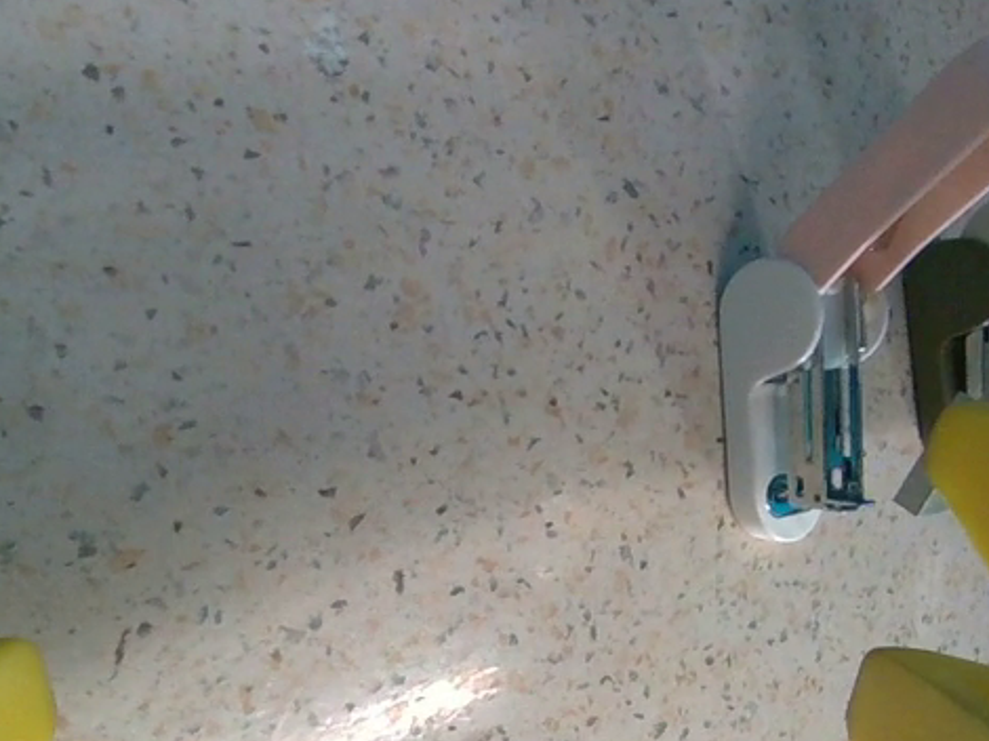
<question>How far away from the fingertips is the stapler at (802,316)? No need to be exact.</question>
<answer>12 centimeters</answer>
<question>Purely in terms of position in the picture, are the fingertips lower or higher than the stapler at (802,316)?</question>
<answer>lower</answer>
